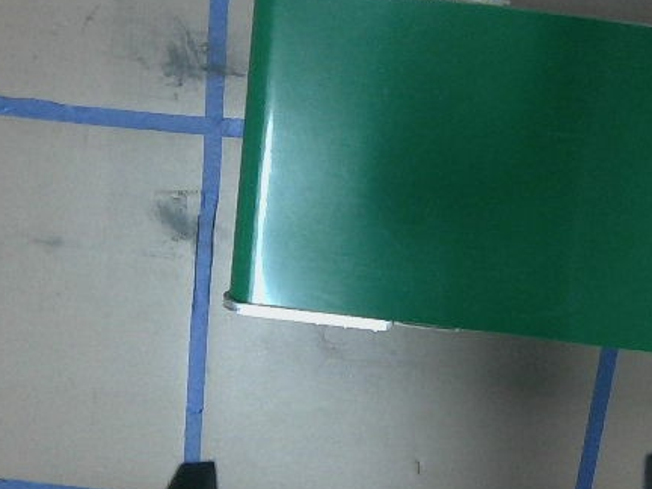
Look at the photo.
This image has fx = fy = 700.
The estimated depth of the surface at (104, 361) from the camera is 430 millimetres.
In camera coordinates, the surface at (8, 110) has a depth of 399 millimetres.
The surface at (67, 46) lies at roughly 387 millimetres from the camera.
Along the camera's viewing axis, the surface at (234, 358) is 422 millimetres out.
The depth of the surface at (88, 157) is 401 millimetres.
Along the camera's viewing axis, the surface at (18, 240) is 416 millimetres out.
